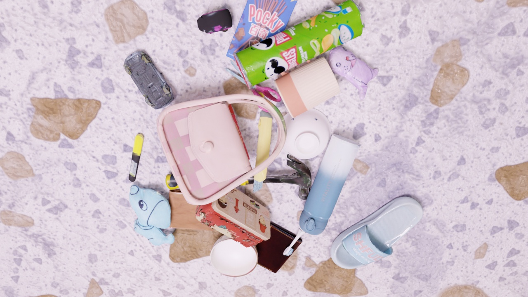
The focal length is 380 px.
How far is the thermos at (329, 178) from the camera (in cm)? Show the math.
Edge pixels: (346, 138), (308, 233)
Physical size across the view ~ 22.0 cm
Size in pixels = sqrt((346 - 308)**2 + (233 - 138)**2) = 102 px
Depth = focal length * physical size / size in pixels = 380 * 22.0 / 102 = 82.0 cm
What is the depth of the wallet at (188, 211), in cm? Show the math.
Edge pixels: (169, 226), (208, 226)
Physical size across the view ~ 9.1 cm
Size in pixels = 208 - 169 = 39 px
Depth = focal length * physical size / size in pixels = 380 * 9.1 / 39 = 88.7 cm
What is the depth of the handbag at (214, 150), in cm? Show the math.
Edge pixels: (158, 133), (286, 133)
Physical size across the view ~ 24.5 cm
Size in pixels = 286 - 158 = 128 px
Depth = focal length * physical size / size in pixels = 380 * 24.5 / 128 = 72.7 cm
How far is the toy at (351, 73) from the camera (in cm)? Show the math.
Edge pixels: (329, 51), (372, 78)
Physical size across the view ~ 9.9 cm
Size in pixels = sqrt((372 - 329)**2 + (78 - 51)**2) = 51 px
Depth = focal length * physical size / size in pixels = 380 * 9.9 / 51 = 73.8 cm
